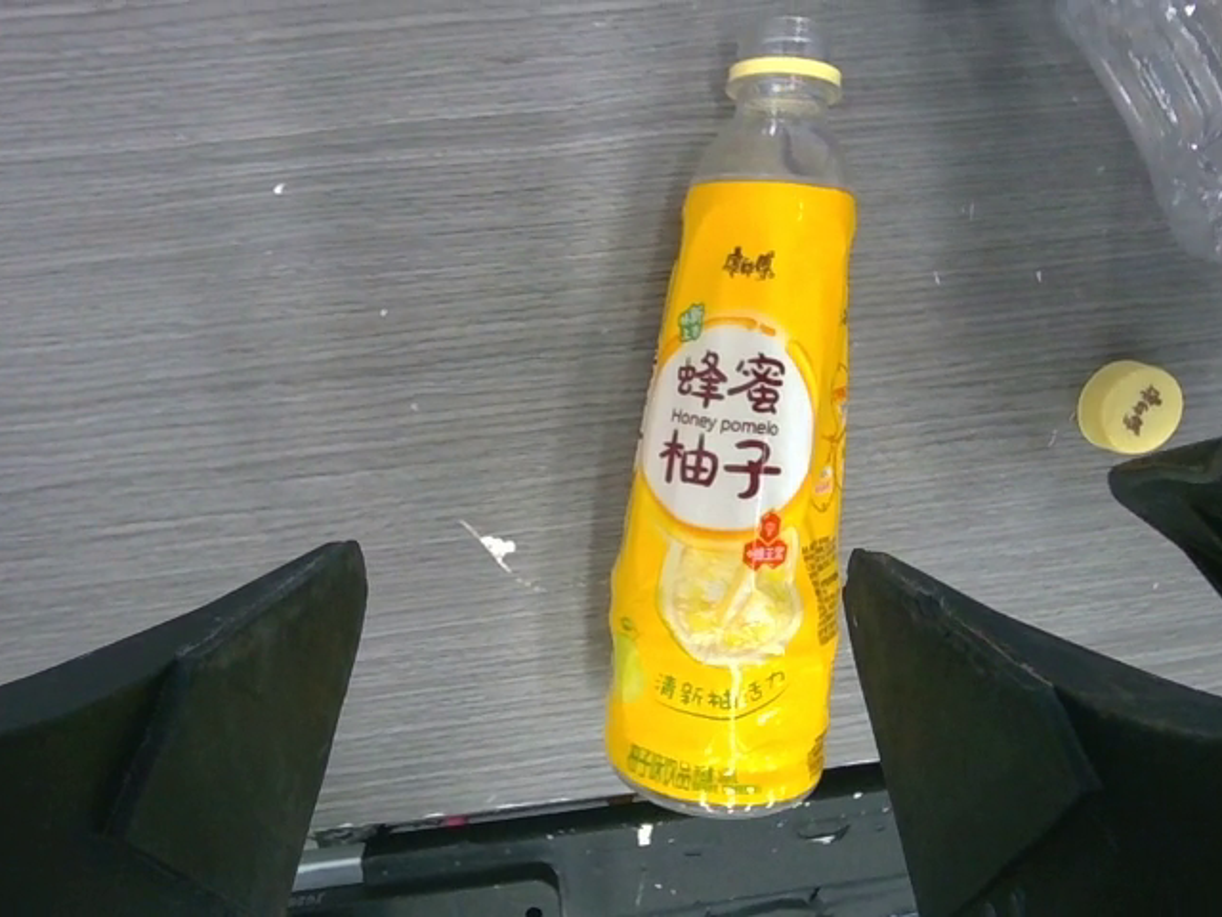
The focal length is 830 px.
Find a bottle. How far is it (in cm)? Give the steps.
Location: (726, 583)
Edges: (645, 412), (844, 420)
Size in the image = sqrt((844 - 645)**2 + (420 - 412)**2) = 199 px
Real size ~ 5.5 cm
Depth = focal length * real size / size in the image = 830 * 5.5 / 199 = 22.9 cm
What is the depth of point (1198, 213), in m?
0.232
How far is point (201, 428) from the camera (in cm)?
25.6
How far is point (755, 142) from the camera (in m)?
0.216
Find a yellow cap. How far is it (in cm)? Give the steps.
Location: (1131, 400)
Edges: (1079, 395), (1178, 420)
Size in the image = sqrt((1178 - 1079)**2 + (420 - 395)**2) = 102 px
Real size ~ 3.2 cm
Depth = focal length * real size / size in the image = 830 * 3.2 / 102 = 26.0 cm
